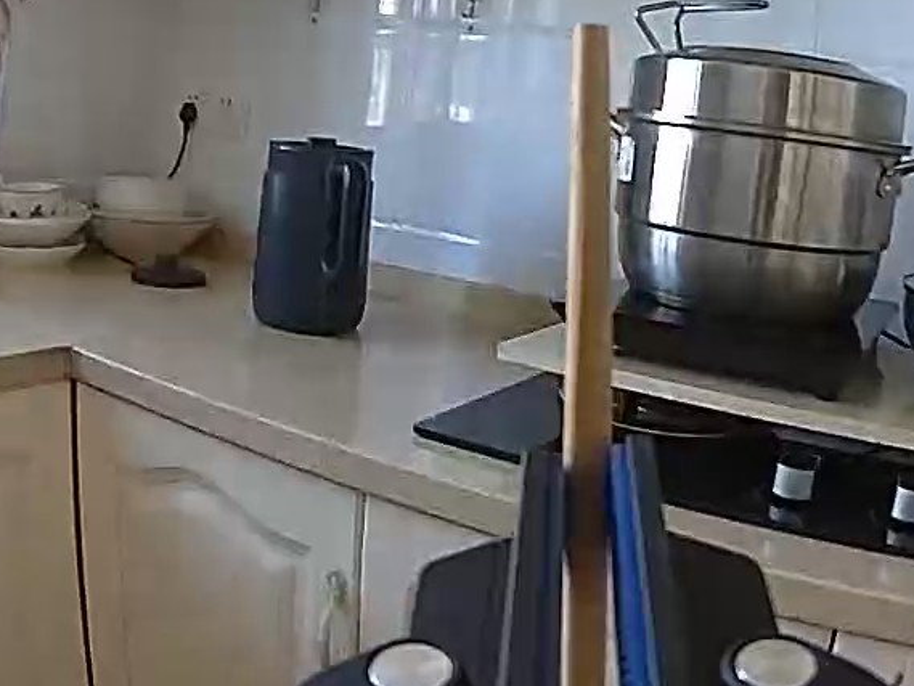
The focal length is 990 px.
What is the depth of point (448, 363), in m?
1.109
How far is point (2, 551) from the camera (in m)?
0.891
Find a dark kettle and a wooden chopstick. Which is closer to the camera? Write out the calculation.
Dark kettle: at (314, 235), depth ≈ 114.9 cm
Wooden chopstick: at (587, 275), depth ≈ 14.5 cm
Compare the depths: 14.5 < 114.9
Closer: wooden chopstick
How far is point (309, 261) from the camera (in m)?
1.152
